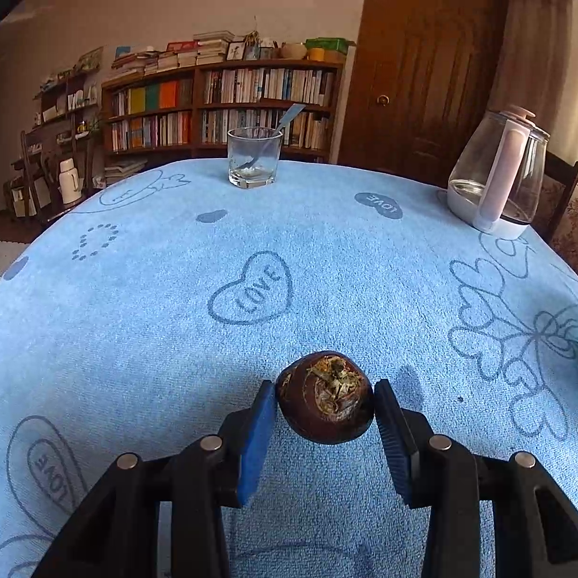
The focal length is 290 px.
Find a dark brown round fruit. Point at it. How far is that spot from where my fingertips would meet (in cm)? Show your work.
Where the fingertips would meet: pixel (325, 388), depth ≈ 13.1 cm
Dark brown round fruit: pixel (325, 398), depth ≈ 10.8 cm
Forward = object depth - fingertip depth = 10.8 - 13.1 = -2.3 cm
Right of the fingertips ≈ 0.0 cm
Down from the fingertips ≈ -0.2 cm
Straight-line distance = √(forward² + right² + down²) = √((-2.3)² + 0.0² + (-0.2)²) = 2.3 cm
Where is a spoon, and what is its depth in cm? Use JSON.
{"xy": [290, 117], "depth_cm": 29.4}
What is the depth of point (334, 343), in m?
0.19
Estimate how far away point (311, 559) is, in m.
0.09
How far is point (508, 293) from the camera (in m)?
0.26
